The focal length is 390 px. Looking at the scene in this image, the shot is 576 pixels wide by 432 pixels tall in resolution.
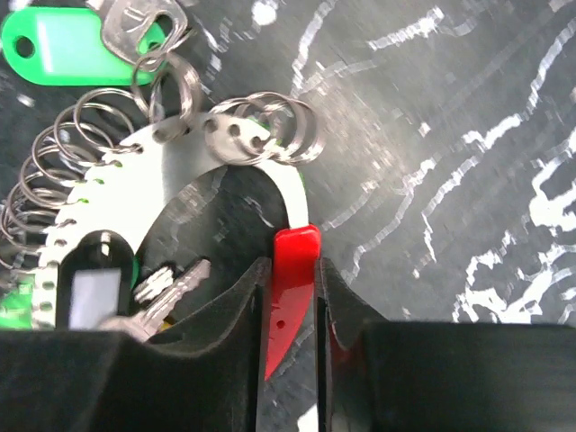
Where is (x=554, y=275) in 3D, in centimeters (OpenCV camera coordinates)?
(11.9, 2.7, 16.5)

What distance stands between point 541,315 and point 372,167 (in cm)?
10.9

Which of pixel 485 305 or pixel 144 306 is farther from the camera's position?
pixel 485 305

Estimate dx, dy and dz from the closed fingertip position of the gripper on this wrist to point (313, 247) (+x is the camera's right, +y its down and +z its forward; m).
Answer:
(0.008, -0.007, -0.003)

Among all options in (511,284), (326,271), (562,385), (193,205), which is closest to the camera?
(562,385)

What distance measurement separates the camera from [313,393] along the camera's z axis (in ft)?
0.569

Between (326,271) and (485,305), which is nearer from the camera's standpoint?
(326,271)

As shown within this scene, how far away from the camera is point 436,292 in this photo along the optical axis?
16.3 centimetres

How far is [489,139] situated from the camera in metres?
0.145

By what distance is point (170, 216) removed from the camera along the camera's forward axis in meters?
0.145

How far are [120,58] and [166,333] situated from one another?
9.1 centimetres

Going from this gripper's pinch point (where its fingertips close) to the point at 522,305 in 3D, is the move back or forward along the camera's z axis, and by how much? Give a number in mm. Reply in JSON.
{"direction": "forward", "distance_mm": 19}

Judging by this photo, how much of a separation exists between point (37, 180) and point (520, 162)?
0.178 m

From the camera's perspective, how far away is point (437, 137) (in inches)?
5.63

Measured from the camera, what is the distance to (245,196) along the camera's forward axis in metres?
0.145

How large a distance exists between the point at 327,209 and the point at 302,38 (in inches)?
2.38

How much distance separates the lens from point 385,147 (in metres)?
0.143

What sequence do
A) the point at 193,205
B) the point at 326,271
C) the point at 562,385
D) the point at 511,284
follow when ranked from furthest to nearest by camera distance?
1. the point at 511,284
2. the point at 193,205
3. the point at 326,271
4. the point at 562,385

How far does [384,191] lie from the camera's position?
148 millimetres

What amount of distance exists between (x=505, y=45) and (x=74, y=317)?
0.572 feet

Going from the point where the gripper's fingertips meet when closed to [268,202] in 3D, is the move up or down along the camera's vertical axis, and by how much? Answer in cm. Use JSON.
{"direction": "up", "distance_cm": 2.4}

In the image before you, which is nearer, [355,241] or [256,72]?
[256,72]

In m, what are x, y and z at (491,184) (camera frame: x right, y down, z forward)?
(0.081, -0.013, 0.150)

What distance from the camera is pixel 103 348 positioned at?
3.4 centimetres

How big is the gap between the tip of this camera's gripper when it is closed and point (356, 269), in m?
0.027

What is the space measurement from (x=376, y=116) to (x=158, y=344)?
106mm

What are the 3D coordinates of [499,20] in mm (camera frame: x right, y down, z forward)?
(75, -69, 132)
